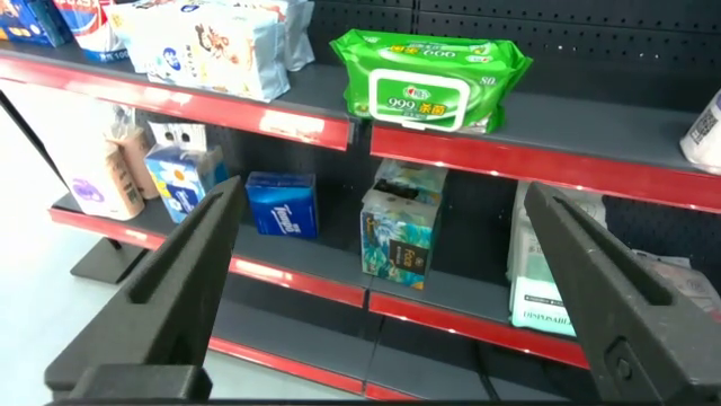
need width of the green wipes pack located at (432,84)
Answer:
In reality, the green wipes pack located at (432,84) is 10.6 centimeters wide.
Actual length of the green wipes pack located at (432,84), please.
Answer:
The true length of the green wipes pack located at (432,84), not its pixel size, is 18.5 centimeters.
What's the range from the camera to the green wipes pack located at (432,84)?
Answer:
The green wipes pack located at (432,84) appears at a camera distance of 41.6 centimeters.
